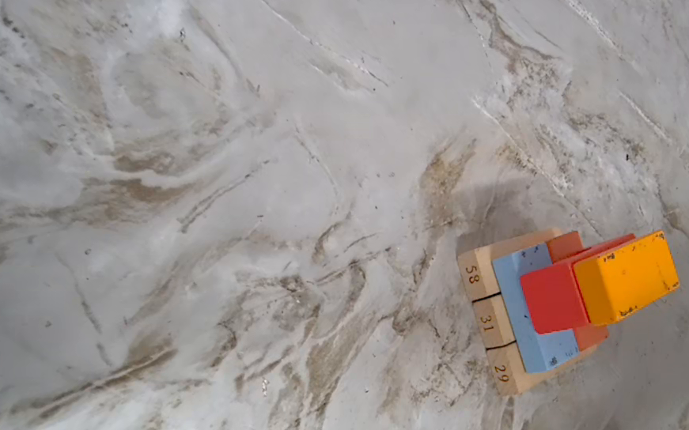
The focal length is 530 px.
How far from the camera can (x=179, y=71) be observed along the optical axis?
24.8cm

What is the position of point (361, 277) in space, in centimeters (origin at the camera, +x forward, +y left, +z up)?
(26.4, -0.8, -3.0)

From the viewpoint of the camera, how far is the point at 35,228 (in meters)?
0.198

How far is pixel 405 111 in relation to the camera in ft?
1.022

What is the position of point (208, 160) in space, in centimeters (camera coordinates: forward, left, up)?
(24.1, 5.9, 2.0)

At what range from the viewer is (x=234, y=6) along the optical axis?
0.898 ft

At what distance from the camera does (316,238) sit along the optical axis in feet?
0.844

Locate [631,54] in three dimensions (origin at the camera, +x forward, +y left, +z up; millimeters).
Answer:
(457, -224, 112)

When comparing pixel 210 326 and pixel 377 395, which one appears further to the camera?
pixel 377 395

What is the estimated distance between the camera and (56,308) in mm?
192

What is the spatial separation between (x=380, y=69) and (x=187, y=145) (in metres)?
0.121

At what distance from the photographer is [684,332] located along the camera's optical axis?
398mm

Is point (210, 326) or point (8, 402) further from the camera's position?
point (210, 326)

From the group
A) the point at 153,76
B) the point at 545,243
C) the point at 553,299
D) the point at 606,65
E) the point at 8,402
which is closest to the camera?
the point at 8,402

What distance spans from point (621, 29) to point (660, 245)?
24.5cm

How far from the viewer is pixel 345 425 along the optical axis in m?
0.235

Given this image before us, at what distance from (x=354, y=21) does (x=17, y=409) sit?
0.777 feet

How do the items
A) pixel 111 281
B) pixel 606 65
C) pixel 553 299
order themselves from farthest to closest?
pixel 606 65 → pixel 553 299 → pixel 111 281

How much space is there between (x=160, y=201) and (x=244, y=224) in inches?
1.41

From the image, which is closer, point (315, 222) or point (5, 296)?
point (5, 296)

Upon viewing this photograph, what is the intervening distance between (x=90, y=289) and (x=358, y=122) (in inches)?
6.06

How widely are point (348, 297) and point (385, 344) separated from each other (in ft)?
0.095

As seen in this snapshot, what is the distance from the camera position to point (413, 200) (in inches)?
11.65
